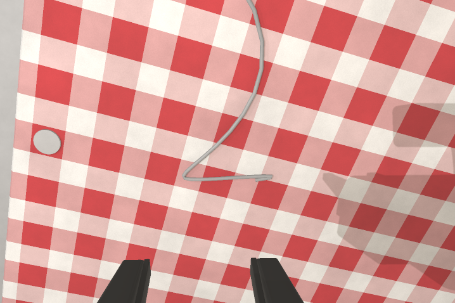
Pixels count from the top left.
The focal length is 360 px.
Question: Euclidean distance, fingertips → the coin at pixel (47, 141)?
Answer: Roughly 11.7 inches

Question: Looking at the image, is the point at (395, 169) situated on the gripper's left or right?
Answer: Right

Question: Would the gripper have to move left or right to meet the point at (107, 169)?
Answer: Left

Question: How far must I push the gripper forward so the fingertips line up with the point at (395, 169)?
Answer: Roughly 9.8 inches

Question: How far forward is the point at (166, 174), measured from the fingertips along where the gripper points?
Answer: Roughly 9.8 inches

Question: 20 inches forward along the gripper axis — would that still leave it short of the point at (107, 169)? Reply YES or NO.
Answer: NO

